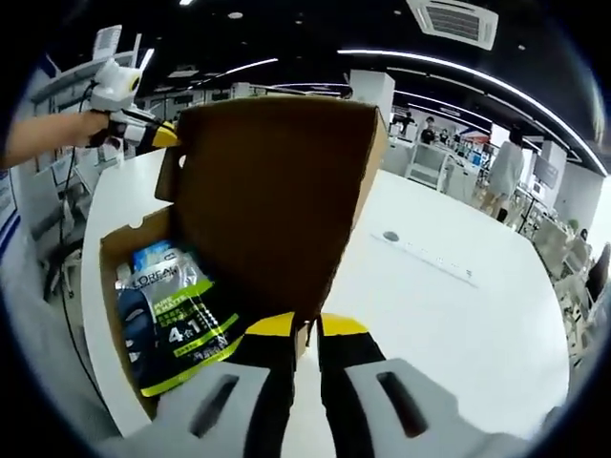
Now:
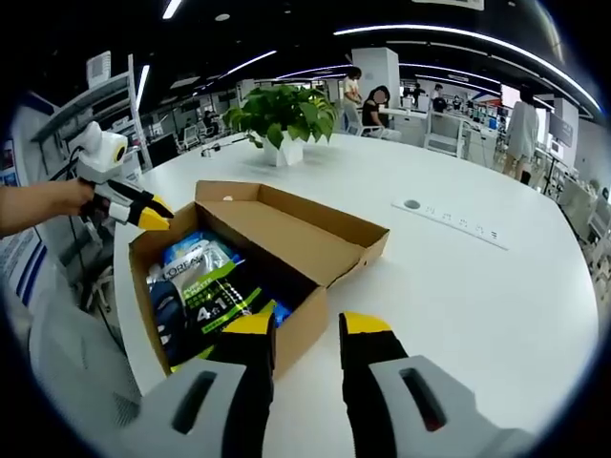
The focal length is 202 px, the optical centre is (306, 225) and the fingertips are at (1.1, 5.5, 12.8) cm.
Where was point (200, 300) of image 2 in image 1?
[172, 318]
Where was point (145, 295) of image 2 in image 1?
[113, 301]
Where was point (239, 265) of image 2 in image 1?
[214, 285]
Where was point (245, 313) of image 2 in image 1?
[221, 340]
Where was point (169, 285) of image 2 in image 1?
[139, 295]
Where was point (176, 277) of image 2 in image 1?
[146, 287]
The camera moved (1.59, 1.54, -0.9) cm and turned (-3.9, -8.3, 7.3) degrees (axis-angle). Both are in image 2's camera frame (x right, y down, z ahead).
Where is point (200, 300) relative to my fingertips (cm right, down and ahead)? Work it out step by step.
In image 1: (172, 318)
Lens distortion: too large to triangulate
Depth by eye: about 17.7 cm
Right of the camera: about -10.9 cm
Down from the camera: about 7.7 cm
Offset = (right, down, depth) - fingertips = (-10.9, 7.7, 17.7) - (1.1, 5.5, 12.8) = (-12.0, 2.2, 4.9) cm
Between the fingers? no
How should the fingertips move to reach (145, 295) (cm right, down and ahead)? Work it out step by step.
In image 1: (113, 301)
Lens distortion: too large to triangulate
Depth by eye: about 18.7 cm
Right of the camera: about -20.8 cm
Down from the camera: about 9.1 cm
Offset = (right, down, depth) - fingertips = (-20.8, 9.1, 18.7) - (1.1, 5.5, 12.8) = (-21.9, 3.6, 5.9) cm
Between the fingers? no
